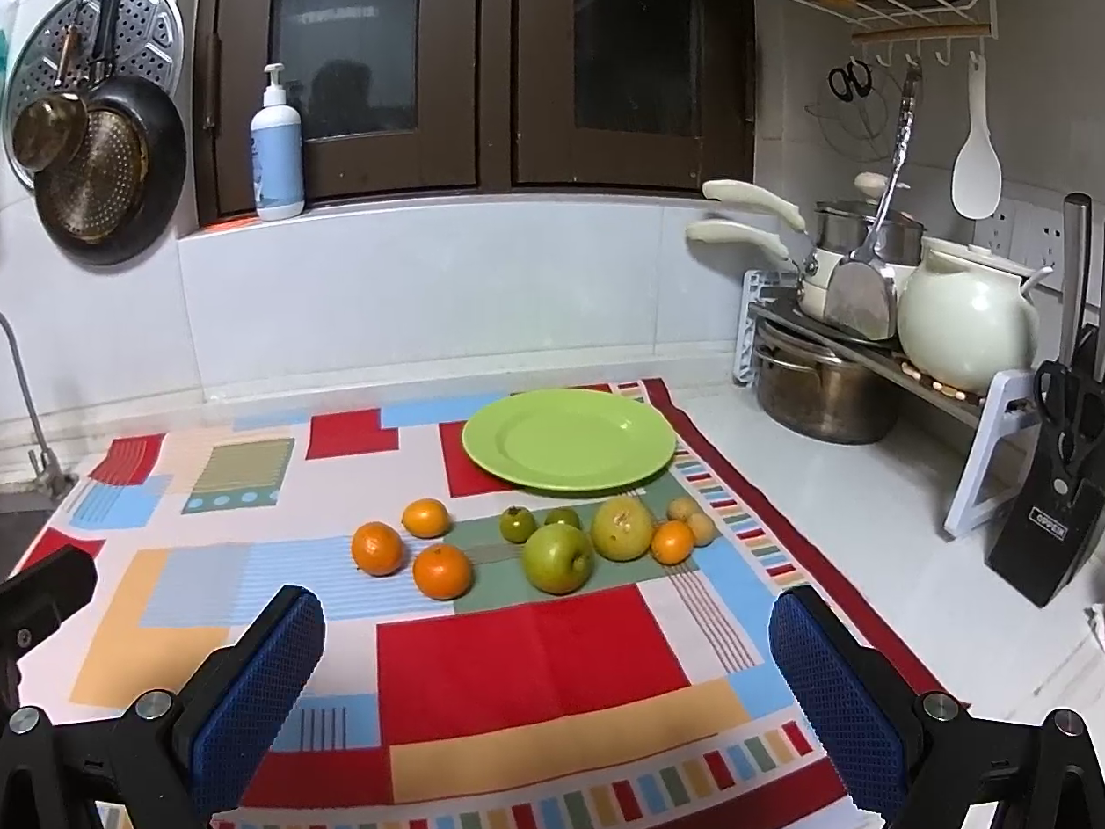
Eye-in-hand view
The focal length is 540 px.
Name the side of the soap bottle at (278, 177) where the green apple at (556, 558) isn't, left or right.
left

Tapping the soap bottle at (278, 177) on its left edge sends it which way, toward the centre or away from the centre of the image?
toward the centre

